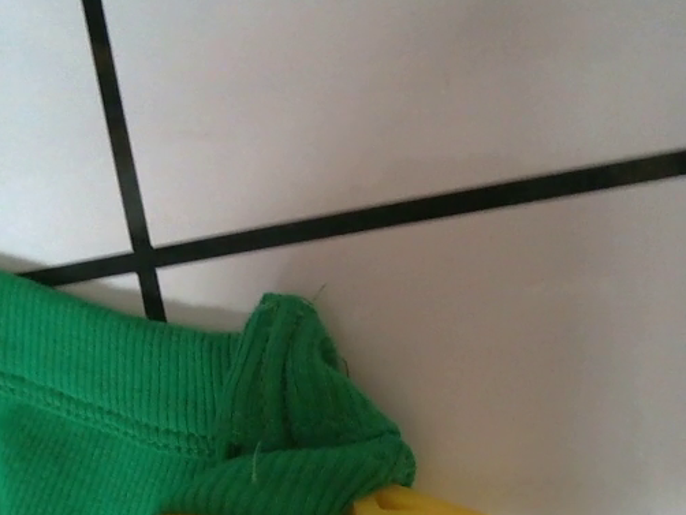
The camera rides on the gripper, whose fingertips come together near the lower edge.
the green cloth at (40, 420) L/R of the jaws: left
the green cloth depth along approach from the gripper tips: 1.5 centimetres
